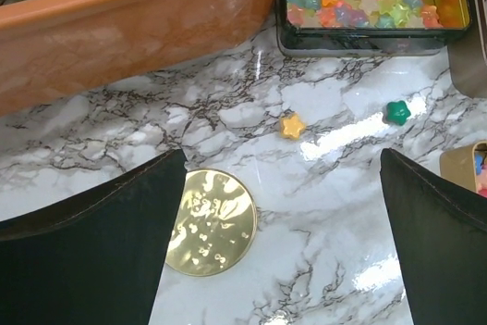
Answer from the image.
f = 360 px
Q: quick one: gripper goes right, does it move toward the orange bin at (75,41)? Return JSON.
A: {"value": false}
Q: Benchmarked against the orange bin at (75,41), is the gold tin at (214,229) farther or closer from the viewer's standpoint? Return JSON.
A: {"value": "farther"}
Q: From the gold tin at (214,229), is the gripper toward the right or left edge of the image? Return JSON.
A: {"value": "right"}
